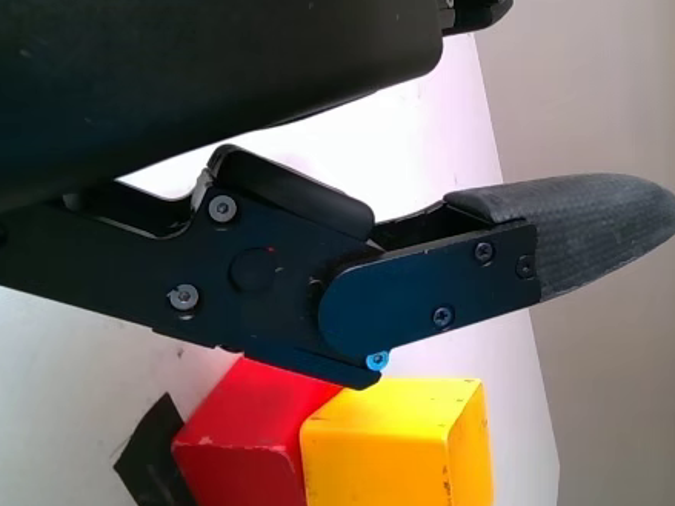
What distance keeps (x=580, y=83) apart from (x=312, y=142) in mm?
308

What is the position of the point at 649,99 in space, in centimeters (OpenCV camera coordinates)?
(25.5, -12.5, 46.3)

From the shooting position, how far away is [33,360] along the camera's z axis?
0.165 m

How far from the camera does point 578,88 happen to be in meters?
0.481

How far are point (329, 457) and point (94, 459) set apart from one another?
66mm

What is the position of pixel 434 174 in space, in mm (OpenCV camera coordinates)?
(65, -53, 399)

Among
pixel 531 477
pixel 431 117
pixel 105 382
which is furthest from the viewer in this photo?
pixel 531 477

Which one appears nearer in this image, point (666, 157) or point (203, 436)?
point (203, 436)

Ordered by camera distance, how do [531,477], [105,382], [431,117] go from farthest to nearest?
[531,477]
[431,117]
[105,382]

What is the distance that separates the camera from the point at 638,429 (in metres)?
0.617

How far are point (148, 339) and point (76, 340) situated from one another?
0.083ft

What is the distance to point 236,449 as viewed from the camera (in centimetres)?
18.4

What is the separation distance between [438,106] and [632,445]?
445 mm

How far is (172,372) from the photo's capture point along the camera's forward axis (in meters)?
0.204

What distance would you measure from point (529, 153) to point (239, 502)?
420 millimetres

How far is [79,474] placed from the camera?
176 mm

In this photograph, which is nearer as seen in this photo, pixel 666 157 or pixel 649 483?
pixel 666 157

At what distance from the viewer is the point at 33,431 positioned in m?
0.164

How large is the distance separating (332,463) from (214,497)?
4.6 cm

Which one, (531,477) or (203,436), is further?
(531,477)

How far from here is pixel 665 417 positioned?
59.7 cm

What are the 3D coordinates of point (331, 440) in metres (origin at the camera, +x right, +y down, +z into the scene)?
(-0.001, 0.053, 0.178)

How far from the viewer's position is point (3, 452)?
158 mm
